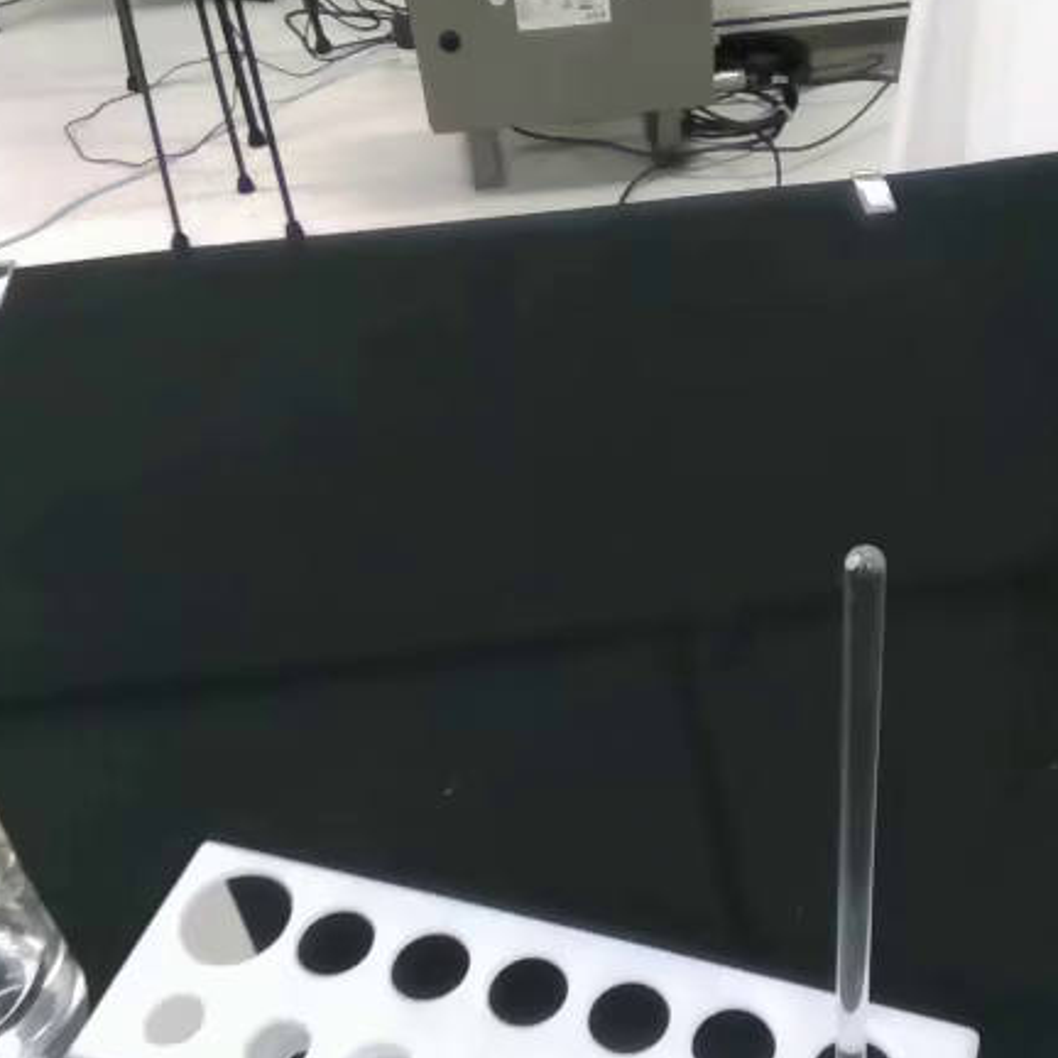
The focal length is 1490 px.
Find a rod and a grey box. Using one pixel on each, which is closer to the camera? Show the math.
Rod: pixel (863, 584), depth ≈ 28.5 cm
Grey box: pixel (625, 55), depth ≈ 224.9 cm
Compare the depths: 28.5 < 224.9
Closer to the camera: rod
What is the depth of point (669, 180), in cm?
238.4
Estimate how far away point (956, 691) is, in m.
0.586
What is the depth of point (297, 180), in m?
2.431
